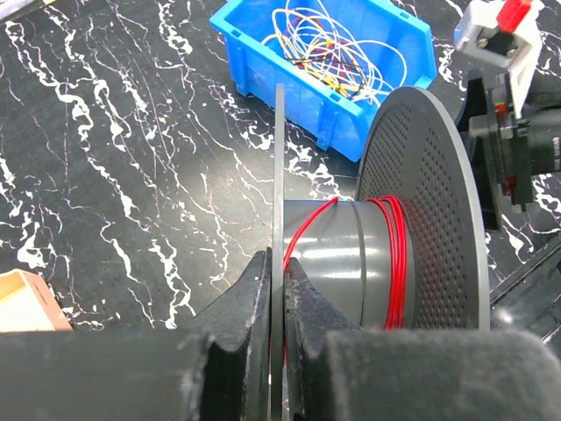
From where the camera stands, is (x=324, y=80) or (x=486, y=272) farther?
(x=324, y=80)

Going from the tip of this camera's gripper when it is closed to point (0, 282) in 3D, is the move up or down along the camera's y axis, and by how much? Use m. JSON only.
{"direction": "down", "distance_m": 0.056}

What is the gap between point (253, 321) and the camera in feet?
0.261

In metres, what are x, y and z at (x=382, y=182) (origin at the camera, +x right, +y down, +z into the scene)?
(0.053, -0.014, 0.195)

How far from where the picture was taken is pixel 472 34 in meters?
0.246

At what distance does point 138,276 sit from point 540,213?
1.668ft

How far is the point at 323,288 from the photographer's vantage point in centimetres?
16.3

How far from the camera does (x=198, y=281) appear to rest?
1.460ft

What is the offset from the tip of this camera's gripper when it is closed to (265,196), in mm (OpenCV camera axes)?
(-18, -37, 331)

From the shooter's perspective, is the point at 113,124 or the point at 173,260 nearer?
the point at 173,260

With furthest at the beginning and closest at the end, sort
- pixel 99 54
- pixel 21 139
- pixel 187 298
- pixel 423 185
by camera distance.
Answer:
1. pixel 99 54
2. pixel 21 139
3. pixel 187 298
4. pixel 423 185

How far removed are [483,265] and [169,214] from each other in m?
0.407

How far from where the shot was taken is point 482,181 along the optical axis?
0.289 metres

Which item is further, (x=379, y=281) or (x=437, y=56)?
(x=437, y=56)

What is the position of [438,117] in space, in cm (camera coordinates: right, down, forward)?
(6.0, -3.5, 14.2)

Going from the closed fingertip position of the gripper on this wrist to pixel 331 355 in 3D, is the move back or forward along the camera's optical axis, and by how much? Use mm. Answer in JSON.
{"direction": "back", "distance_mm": 116}

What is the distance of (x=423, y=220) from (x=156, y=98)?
18.21 inches

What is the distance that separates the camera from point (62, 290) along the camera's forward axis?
43.8 cm

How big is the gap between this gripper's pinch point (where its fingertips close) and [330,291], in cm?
3.1

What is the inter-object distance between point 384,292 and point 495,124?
164 mm

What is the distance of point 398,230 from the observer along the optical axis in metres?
0.166

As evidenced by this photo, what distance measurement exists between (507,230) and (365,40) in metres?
0.302

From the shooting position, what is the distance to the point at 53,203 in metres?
0.472

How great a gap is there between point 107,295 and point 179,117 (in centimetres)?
24.5

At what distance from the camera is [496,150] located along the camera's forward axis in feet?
0.856

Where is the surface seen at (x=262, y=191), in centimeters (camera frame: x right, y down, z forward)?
(-2.3, -2.4, 48.2)

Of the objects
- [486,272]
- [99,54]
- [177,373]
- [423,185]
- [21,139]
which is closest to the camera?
[177,373]
